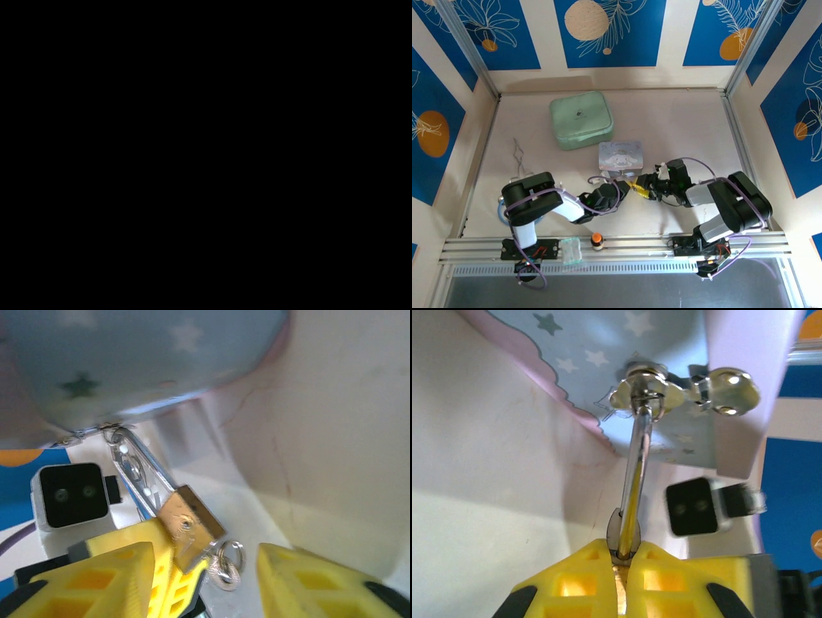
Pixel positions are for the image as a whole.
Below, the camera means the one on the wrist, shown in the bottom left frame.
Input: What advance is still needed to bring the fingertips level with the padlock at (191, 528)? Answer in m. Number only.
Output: 0.008
